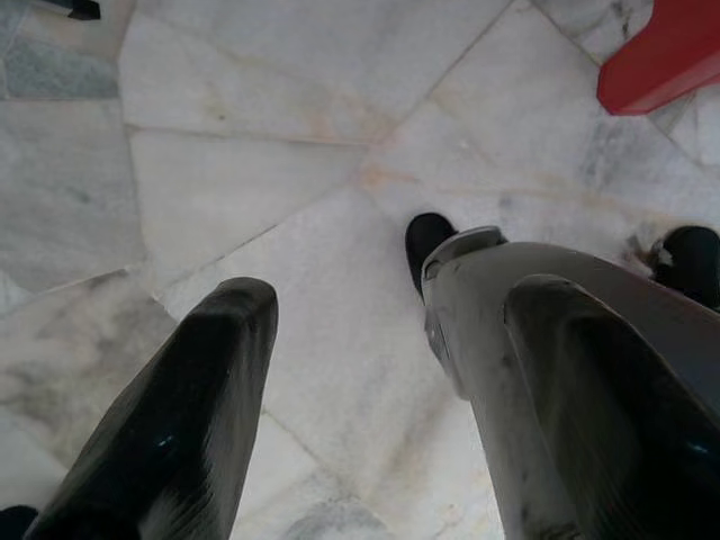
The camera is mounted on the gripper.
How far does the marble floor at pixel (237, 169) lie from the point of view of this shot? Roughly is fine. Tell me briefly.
Roughly 619 mm.

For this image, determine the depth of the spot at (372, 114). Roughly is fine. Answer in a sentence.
The depth is 599 mm.

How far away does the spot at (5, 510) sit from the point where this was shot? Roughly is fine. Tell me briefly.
Around 694 mm.

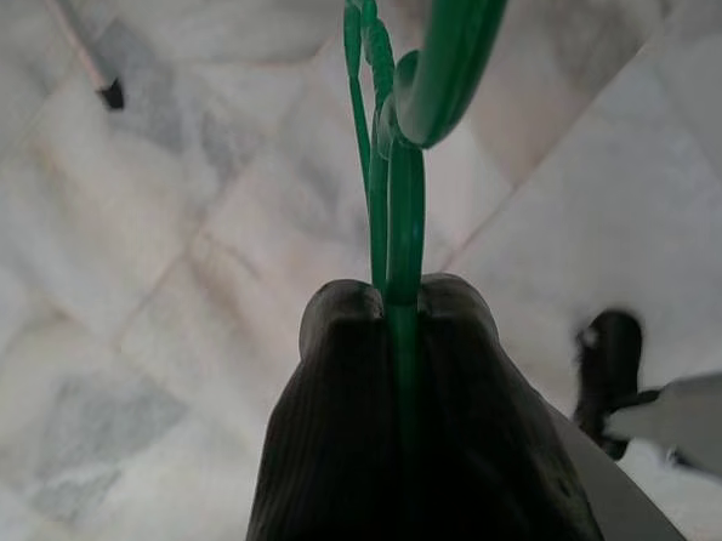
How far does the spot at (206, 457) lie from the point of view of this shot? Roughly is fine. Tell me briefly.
Roughly 664 mm.

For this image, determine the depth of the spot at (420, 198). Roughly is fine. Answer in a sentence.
The depth is 80 mm.

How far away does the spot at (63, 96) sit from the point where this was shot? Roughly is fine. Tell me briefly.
Around 646 mm.

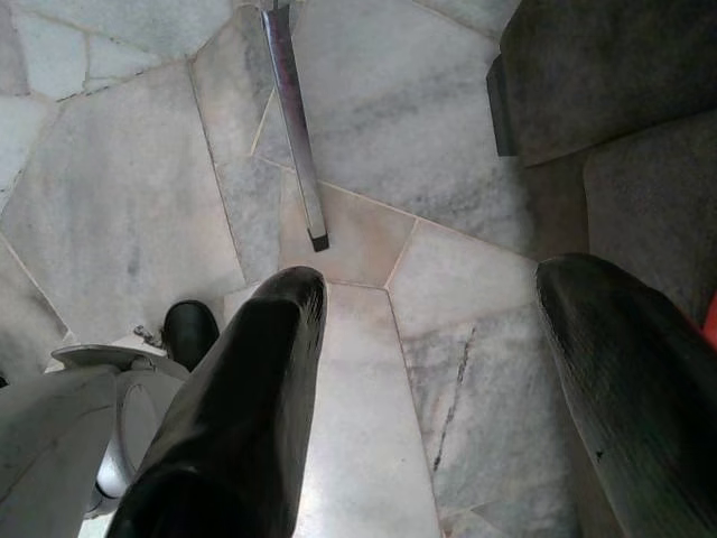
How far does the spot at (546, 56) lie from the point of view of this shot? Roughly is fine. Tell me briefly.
Roughly 479 mm.

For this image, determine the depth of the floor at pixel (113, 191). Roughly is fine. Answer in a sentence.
The depth is 609 mm.

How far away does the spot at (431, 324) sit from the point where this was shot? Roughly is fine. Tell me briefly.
Around 686 mm.

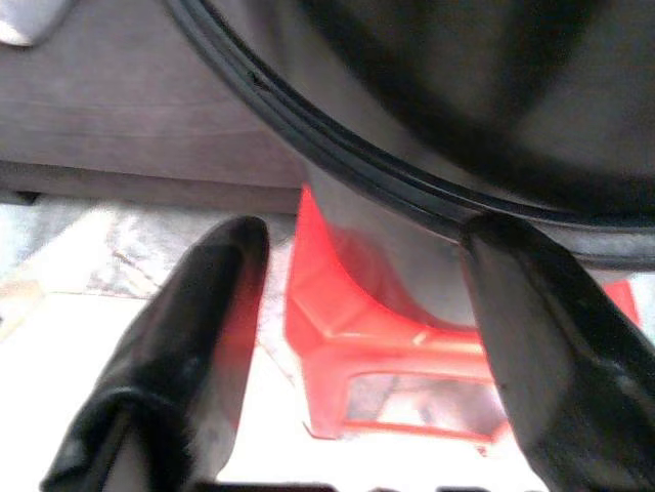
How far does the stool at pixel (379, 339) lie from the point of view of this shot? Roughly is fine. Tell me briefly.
Roughly 311 mm.

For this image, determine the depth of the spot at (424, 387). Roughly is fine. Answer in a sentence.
The depth is 693 mm.

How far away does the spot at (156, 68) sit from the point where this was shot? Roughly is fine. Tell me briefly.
Around 550 mm.

